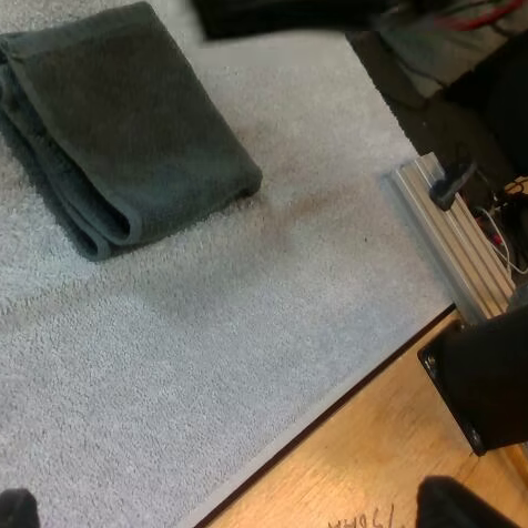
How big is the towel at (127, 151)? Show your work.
True size ≈ 13.3 cm
Opposite edges: (47, 30), (178, 228)
Size in pixels = √((178 − 47)² + (228 − 30)²) = 237 px
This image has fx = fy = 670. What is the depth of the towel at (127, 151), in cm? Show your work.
Distance from the camera = focal length × true size ÷ size in pixels = 670 × 13.3 ÷ 237 = 37.6 cm
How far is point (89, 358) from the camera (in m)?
0.338
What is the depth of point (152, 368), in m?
0.358
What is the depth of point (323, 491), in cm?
38.9
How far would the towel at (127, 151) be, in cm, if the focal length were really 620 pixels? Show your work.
Distance from the camera = focal length × true size ÷ size in pixels = 620 × 13.3 ÷ 237 = 34.8 cm
